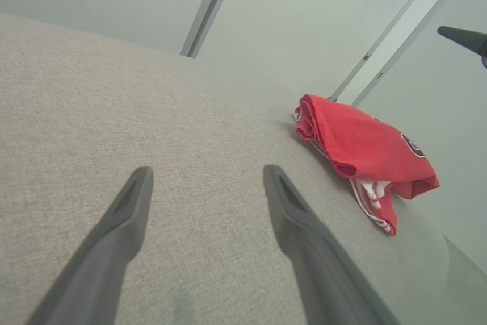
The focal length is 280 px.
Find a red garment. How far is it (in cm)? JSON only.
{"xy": [372, 153], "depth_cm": 34.7}
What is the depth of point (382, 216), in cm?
31.2
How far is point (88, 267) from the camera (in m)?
0.068
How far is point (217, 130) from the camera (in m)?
0.290
